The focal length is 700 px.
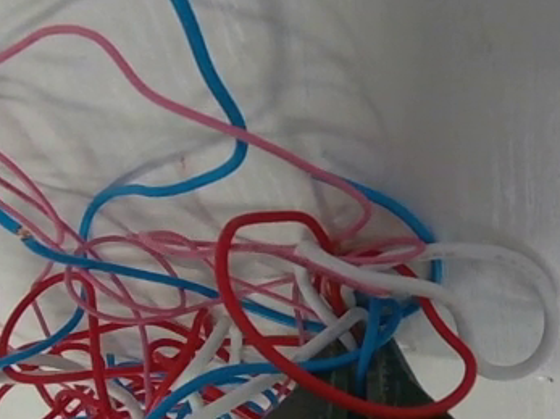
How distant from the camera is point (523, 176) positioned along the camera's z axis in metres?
0.105

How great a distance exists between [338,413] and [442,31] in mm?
55

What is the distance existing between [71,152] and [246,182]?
3.5 centimetres

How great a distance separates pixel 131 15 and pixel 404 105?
0.043m

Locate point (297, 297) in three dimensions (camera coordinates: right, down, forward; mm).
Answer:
(4, 18, 141)

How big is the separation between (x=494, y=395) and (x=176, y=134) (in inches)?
3.56

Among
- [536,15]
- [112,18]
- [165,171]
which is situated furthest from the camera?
[165,171]

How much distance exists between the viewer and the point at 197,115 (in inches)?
4.70

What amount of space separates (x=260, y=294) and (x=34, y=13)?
65 mm

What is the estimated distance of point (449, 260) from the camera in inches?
4.80

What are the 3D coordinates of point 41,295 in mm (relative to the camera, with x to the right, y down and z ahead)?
(-59, 22, 180)

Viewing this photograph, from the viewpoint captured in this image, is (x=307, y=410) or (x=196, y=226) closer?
(x=307, y=410)

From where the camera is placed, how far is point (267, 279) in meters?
0.143

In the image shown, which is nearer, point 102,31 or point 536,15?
point 536,15

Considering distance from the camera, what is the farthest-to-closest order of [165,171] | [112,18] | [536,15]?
1. [165,171]
2. [112,18]
3. [536,15]

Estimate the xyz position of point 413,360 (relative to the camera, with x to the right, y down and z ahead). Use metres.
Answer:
(0.030, 0.033, 0.150)

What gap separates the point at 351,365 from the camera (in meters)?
0.118

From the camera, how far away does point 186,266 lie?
0.489 feet

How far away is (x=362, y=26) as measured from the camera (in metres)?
0.097

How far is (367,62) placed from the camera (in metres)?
0.101

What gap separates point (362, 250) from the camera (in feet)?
0.418

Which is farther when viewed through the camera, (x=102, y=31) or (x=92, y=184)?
(x=92, y=184)
